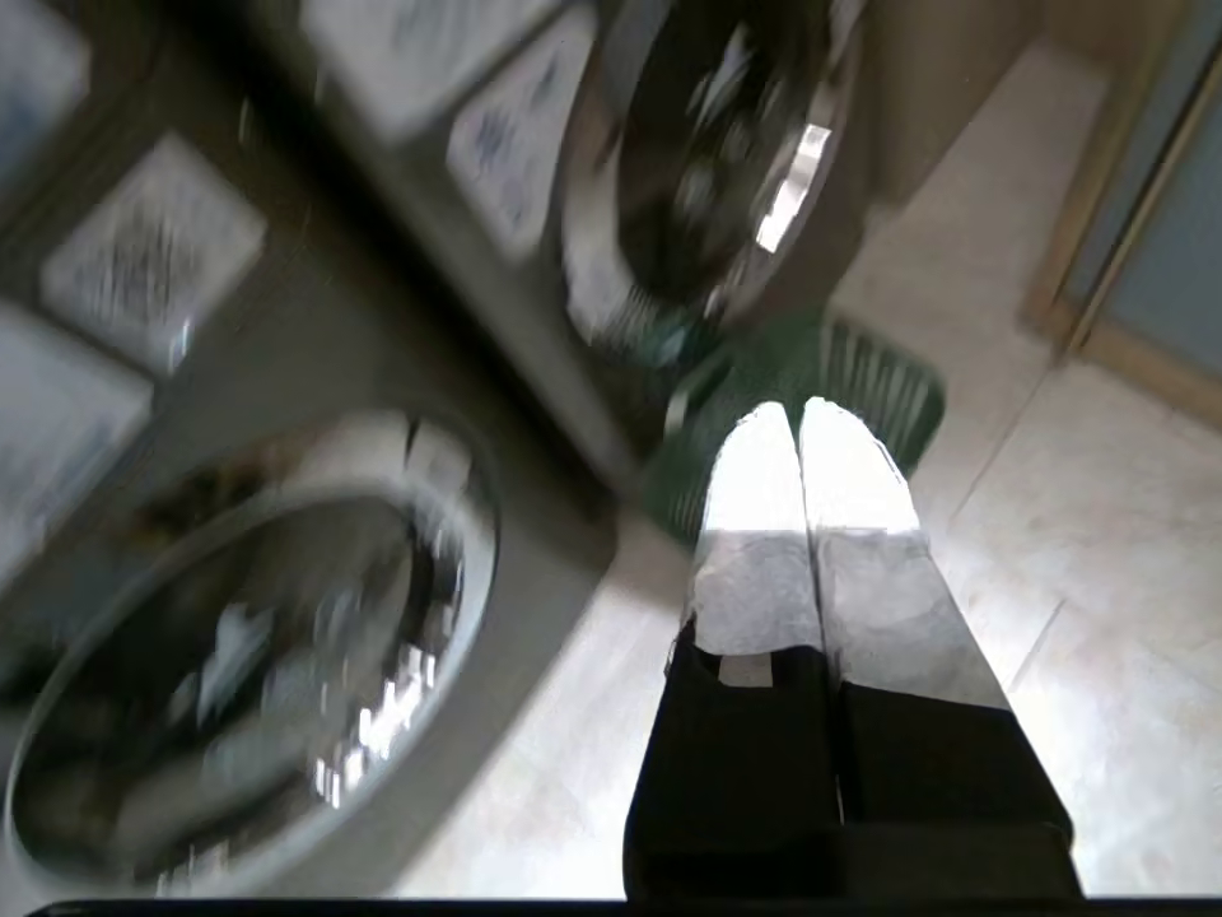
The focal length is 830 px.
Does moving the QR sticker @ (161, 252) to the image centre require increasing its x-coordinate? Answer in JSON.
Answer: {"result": "yes"}
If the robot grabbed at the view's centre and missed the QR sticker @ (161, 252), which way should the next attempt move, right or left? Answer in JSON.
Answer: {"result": "left"}
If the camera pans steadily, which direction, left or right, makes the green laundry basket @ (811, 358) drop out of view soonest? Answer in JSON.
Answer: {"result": "left"}
